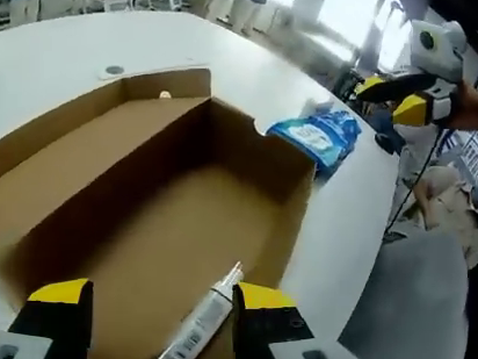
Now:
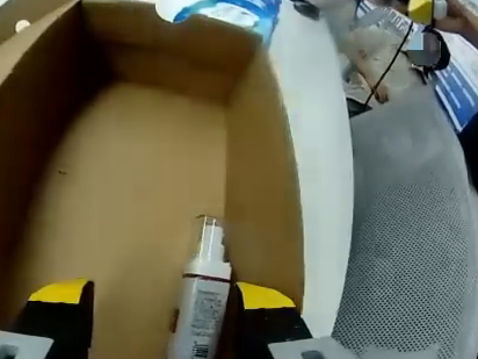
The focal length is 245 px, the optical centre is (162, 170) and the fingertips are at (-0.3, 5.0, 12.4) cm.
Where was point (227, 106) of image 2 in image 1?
[282, 204]
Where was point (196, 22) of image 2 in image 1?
[277, 140]
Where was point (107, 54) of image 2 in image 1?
[215, 140]
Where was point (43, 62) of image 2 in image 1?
[171, 134]
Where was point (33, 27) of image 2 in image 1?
[172, 102]
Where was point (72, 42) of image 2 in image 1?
[195, 125]
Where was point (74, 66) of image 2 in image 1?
[191, 141]
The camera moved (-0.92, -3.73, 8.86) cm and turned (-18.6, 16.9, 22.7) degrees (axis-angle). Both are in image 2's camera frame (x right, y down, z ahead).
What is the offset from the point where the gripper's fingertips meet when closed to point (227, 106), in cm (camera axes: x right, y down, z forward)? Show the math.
In image 1: (282, 204)
Lens distortion: too large to triangulate
Depth ≈ 22.4 cm
Right of the camera ≈ 6.3 cm
Down from the camera ≈ -6.1 cm
From the fingertips = (right, down, depth) − fingertips = (6.3, -6.1, 22.4) − (-0.3, 5.0, 12.4) = (6.6, -11.1, 10.0) cm
Is that point where the fingertips would close? no
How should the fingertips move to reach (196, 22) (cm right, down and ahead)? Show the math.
In image 1: (277, 140)
Lens distortion: too large to triangulate
Depth ≈ 16.4 cm
Right of the camera ≈ 2.7 cm
Down from the camera ≈ -11.5 cm
From the fingertips = (right, down, depth) − fingertips = (2.7, -11.5, 16.4) − (-0.3, 5.0, 12.4) = (3.0, -16.5, 4.0) cm
Is that point where the fingertips would close? no
